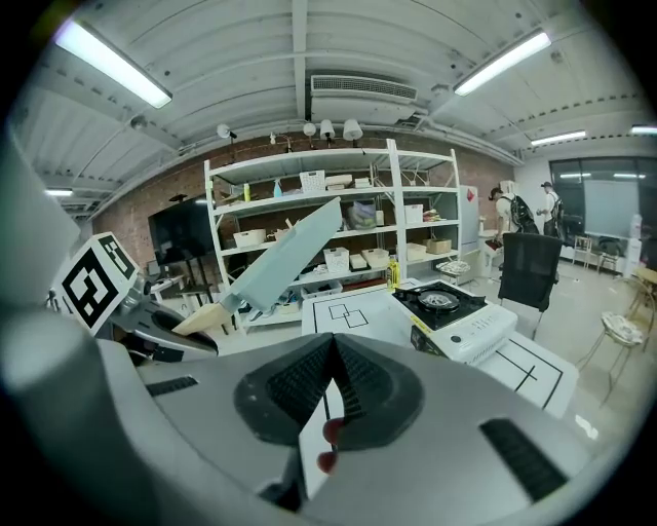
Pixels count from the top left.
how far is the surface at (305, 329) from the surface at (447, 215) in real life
251 cm.
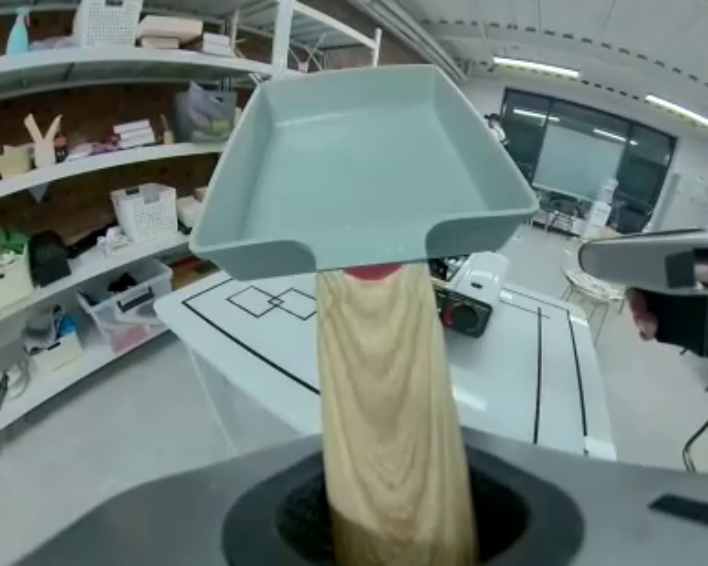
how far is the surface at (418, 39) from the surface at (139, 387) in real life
441 cm.
